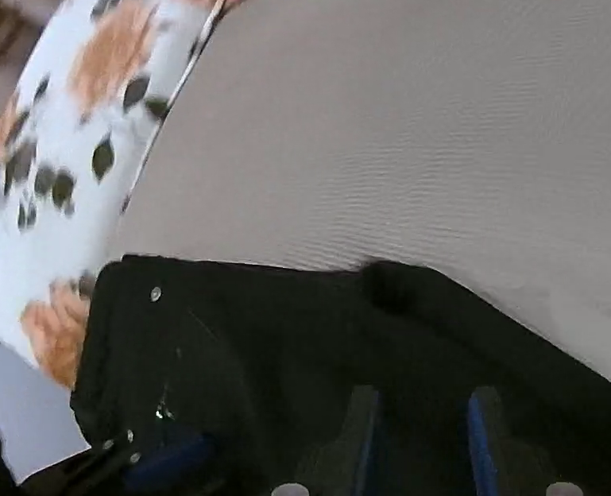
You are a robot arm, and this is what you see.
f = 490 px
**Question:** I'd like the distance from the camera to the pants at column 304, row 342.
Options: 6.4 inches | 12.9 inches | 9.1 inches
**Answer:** 9.1 inches

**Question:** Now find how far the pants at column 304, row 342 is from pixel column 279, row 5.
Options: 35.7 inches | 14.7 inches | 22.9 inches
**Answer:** 14.7 inches

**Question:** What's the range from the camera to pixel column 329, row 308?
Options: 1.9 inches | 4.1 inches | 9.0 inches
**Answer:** 9.0 inches

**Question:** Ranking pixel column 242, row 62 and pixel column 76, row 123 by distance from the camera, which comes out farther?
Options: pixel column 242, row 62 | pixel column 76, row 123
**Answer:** pixel column 76, row 123

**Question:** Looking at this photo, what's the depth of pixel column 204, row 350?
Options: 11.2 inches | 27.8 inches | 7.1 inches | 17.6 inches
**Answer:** 11.2 inches

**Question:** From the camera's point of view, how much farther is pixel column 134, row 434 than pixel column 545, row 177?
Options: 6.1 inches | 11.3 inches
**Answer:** 6.1 inches

